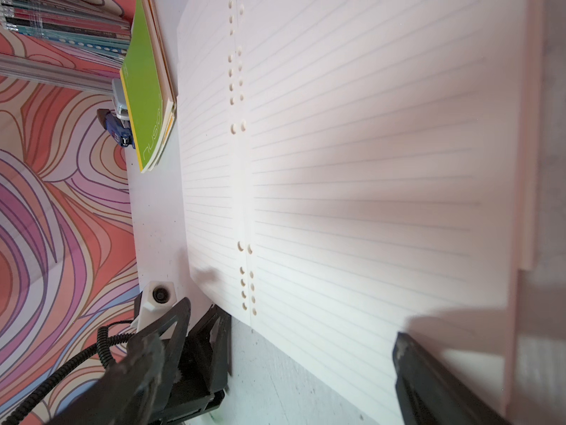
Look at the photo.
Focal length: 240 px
The segment joining the surface at (545,271) and the surface at (201,109) has a length of 10.1 inches.
The segment joining the surface at (77,338) and the surface at (242,356) has a length of 26.1 inches.
The segment joining the surface at (175,102) and the surface at (168,241) has a length of 7.9 inches.
